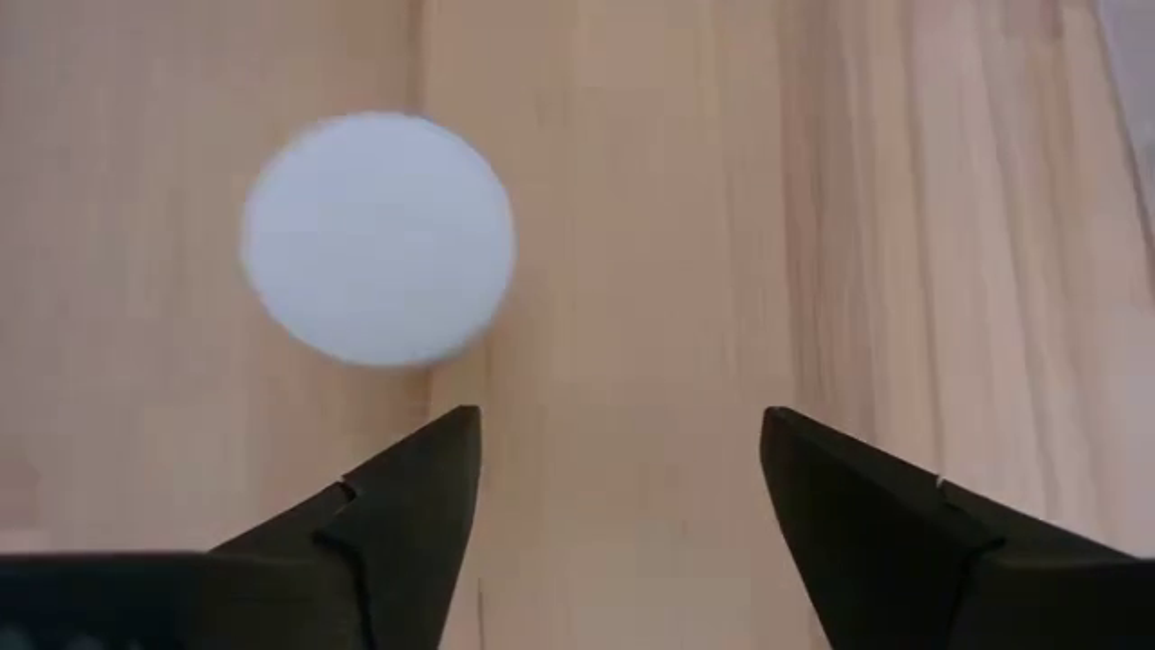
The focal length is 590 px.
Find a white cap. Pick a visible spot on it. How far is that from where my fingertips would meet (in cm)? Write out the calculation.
Where the fingertips would meet: pixel (632, 429), depth ≈ 10.9 cm
White cap: pixel (379, 244), depth ≈ 9.8 cm
Forward = object depth − fingertip depth = 9.8 − 10.9 = -1.1 cm
Right of the fingertips ≈ -4.3 cm
Down from the fingertips ≈ -3.3 cm
Distance = √(forward² + right² + down²) = √((-1.1)² + (-4.3)² + (-3.3)²) = 5.5 cm
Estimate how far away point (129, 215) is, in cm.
15.5
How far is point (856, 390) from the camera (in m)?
0.187
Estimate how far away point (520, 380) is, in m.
0.168
